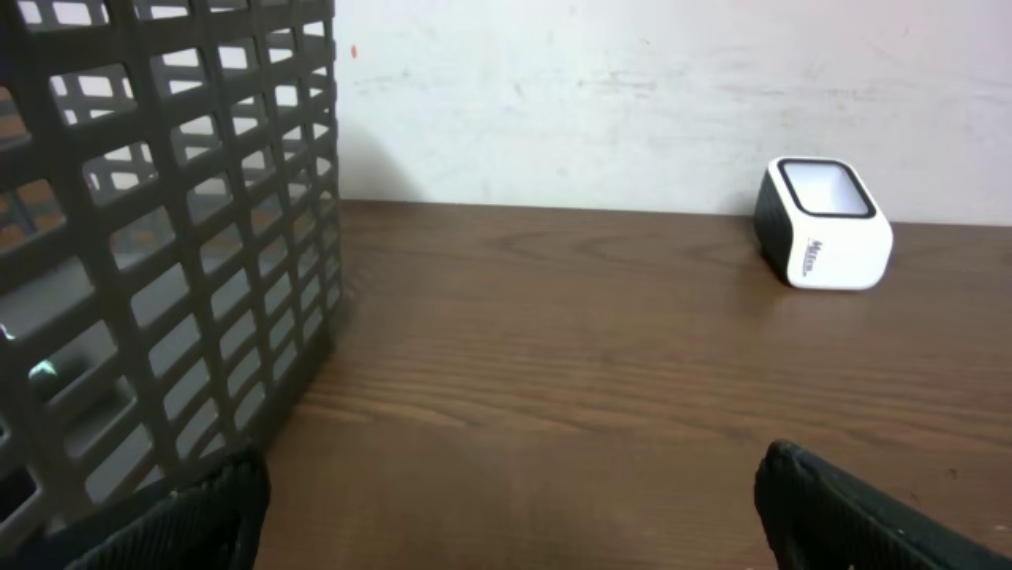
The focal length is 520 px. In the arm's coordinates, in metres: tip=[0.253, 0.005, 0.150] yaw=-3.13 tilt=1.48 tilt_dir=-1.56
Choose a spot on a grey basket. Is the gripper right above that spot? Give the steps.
Grey basket: pixel (169, 244)
Going straight down, the gripper lands: below the image
Offset right in the image ≈ -0.122 m
Offset up in the image ≈ 0.100 m
Image right, in the arm's axes = (cos(yaw), sin(yaw)) = (cos(-3.13), sin(-3.13)) = (-1.000, -0.012)
Image up, in the arm's axes = (-sin(yaw), cos(yaw)) = (0.012, -1.000)
Move = offset right · image right + offset up · image up = -0.122 · (-1.000, -0.012) + 0.100 · (0.012, -1.000) = (0.123, -0.099) m
Goal = tip + move = (0.253, 0.005) + (0.123, -0.099) = (0.376, -0.094) m
Distance to move = √(0.123² + (-0.099)²) = 0.158 m
Lined up (within 0.02 m)? 0.158 ≥ 0.02, so no
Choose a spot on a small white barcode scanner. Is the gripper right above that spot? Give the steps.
Small white barcode scanner: pixel (824, 231)
Going straight down, the gripper lands: below the image
Offset right in the image ≈ 0.272 m
Offset up in the image ≈ 0.334 m
Image right, in the arm's axes = (cos(yaw), sin(yaw)) = (cos(-3.13), sin(-3.13)) = (-1.000, -0.012)
Image up, in the arm's axes = (-sin(yaw), cos(yaw)) = (0.012, -1.000)
Move = offset right · image right + offset up · image up = 0.272 · (-1.000, -0.012) + 0.334 · (0.012, -1.000) = (-0.268, -0.337) m
Goal = tip + move = (0.253, 0.005) + (-0.268, -0.337) = (-0.015, -0.332) m
Distance to move = √((-0.268)² + (-0.337)²) = 0.431 m
Lined up (within 0.02 m)? 0.431 ≥ 0.02, so no
